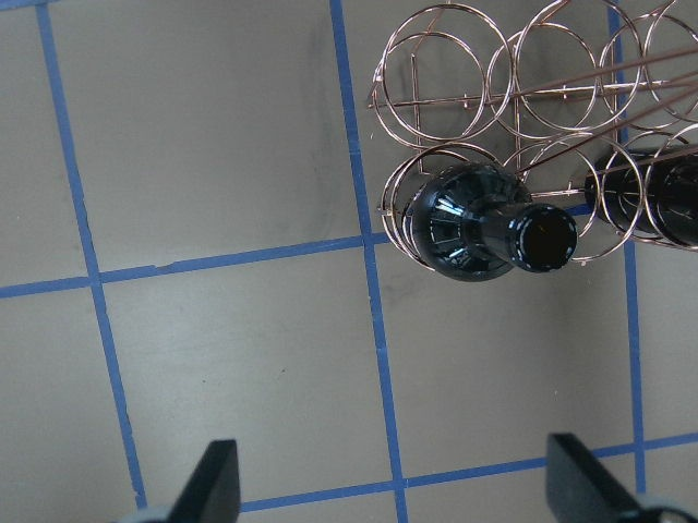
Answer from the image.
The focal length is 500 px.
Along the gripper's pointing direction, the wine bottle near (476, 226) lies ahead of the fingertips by 104 millimeters.
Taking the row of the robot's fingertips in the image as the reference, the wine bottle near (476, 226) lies above it.
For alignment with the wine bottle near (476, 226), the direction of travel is right.
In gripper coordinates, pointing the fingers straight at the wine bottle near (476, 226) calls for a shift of 51 millimeters to the right and 68 millimeters up.
